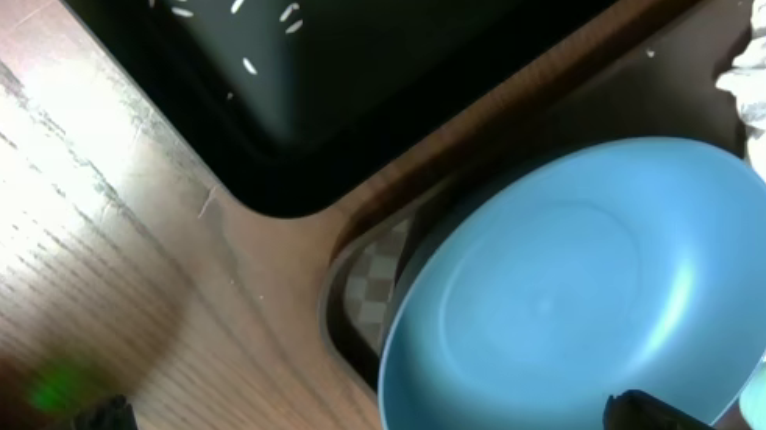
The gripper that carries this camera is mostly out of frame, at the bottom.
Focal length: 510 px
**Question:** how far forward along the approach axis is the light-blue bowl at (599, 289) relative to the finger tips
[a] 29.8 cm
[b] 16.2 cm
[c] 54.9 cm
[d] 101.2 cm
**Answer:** [b] 16.2 cm

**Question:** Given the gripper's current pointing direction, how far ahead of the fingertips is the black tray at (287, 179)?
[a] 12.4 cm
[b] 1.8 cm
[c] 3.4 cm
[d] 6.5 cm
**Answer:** [a] 12.4 cm

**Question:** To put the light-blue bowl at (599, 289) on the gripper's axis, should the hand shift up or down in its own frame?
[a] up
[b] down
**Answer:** [b] down

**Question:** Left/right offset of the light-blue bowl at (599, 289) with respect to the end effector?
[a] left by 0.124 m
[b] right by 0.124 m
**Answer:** [b] right by 0.124 m

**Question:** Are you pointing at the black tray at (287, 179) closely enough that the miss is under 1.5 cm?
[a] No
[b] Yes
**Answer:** [a] No

